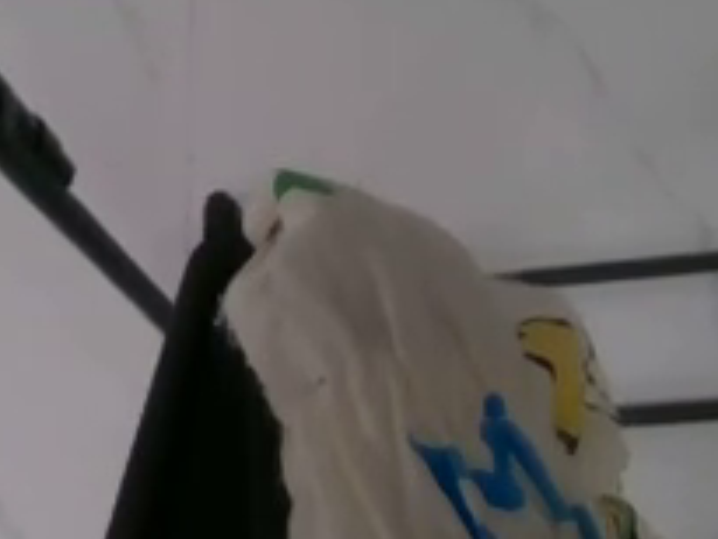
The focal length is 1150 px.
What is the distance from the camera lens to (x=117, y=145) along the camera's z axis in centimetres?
129.5

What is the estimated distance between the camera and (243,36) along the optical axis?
1.318m

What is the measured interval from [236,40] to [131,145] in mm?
174

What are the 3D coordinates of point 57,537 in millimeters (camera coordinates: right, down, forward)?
(-313, 278, 1142)

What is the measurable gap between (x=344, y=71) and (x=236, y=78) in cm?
12.5

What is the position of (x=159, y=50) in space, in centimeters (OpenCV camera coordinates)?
(-24.0, -26.0, 133.0)

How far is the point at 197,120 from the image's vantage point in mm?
1290

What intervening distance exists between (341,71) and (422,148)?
13.5cm

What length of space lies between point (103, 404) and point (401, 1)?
559 millimetres

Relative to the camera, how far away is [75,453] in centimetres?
117.1

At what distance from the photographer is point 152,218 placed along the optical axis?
1.255m

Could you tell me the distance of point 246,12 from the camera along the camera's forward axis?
1330 mm

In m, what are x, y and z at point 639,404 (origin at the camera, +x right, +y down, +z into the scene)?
(0.255, 0.127, 1.115)

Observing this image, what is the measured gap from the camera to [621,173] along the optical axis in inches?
47.09

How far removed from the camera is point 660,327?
113.6 centimetres

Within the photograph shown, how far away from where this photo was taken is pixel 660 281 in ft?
3.776
